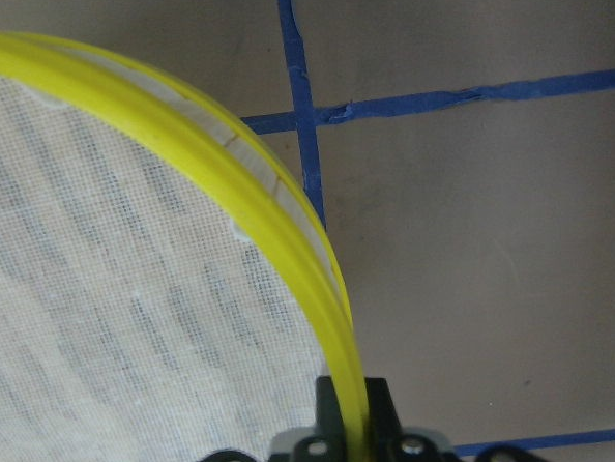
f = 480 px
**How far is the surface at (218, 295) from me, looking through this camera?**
Around 6.1 in.

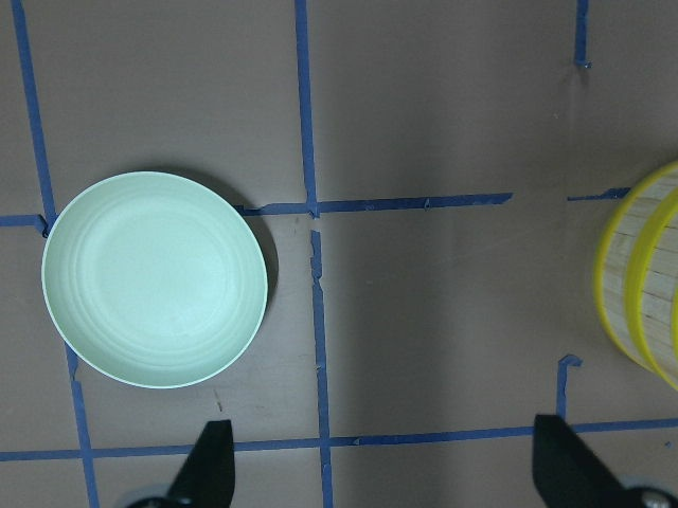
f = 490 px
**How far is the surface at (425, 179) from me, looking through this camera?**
Around 18.1 in.

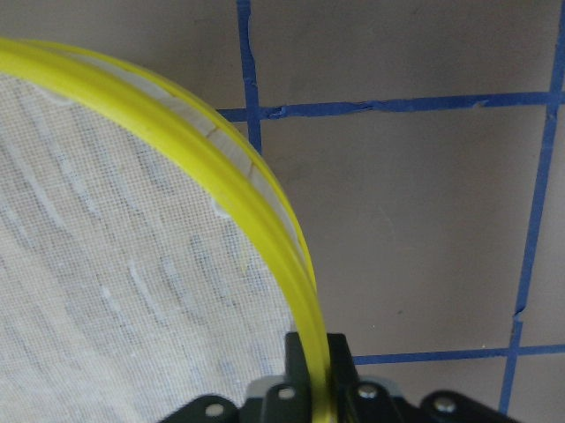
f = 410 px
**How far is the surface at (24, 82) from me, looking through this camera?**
Around 4.9 in.

